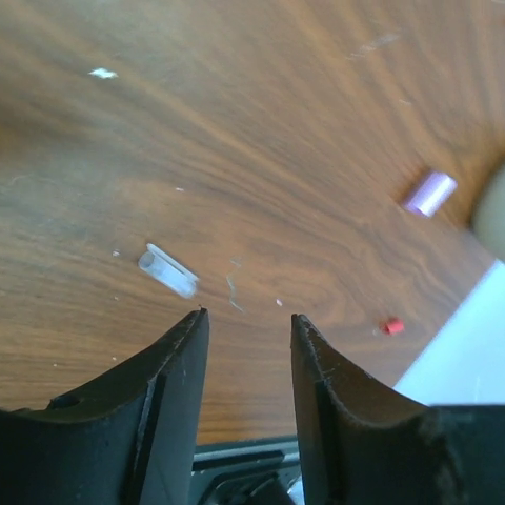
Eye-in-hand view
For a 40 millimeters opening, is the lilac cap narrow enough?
yes
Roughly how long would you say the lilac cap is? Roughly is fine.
42 millimeters, roughly.
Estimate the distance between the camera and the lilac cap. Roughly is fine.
Roughly 349 millimeters from the viewpoint.
